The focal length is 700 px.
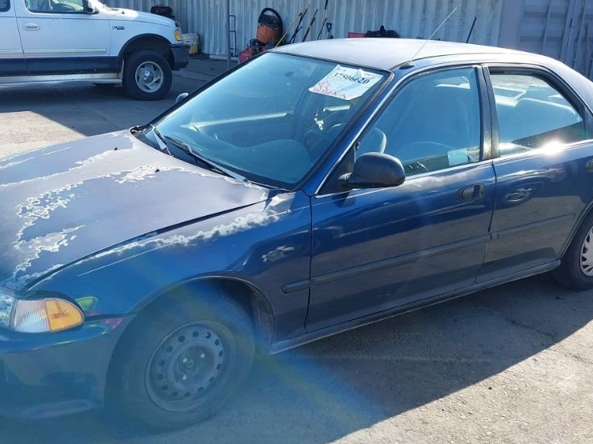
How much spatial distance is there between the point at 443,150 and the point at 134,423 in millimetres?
2092

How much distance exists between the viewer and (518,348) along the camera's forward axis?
4.09 m

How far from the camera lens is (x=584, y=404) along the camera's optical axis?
3.58 m

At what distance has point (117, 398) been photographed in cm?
293

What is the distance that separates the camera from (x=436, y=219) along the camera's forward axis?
366 cm

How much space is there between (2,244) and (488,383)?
2.50 metres

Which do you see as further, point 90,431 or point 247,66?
point 247,66

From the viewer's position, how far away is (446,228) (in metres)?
3.72

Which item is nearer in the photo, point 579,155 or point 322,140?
point 322,140

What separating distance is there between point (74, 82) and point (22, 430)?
949 cm

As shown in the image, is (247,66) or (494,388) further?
(247,66)

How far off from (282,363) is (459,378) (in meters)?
0.94

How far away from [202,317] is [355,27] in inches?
460

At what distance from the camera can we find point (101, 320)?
2.73 m

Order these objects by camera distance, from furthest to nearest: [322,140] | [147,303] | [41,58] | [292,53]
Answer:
[41,58], [292,53], [322,140], [147,303]

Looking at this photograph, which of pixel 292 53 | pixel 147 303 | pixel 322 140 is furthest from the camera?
pixel 292 53

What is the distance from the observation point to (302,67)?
4.09 metres

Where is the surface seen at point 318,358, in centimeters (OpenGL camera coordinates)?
(12, -74, -383)

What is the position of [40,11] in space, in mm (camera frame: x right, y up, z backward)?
(-3826, 3143, -10471)

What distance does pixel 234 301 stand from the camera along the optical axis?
3139 millimetres

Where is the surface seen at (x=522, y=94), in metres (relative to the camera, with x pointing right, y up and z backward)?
(1.35, 0.76, -4.23)

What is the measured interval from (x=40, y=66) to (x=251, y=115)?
7.80m

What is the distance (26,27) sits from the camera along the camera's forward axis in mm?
10357
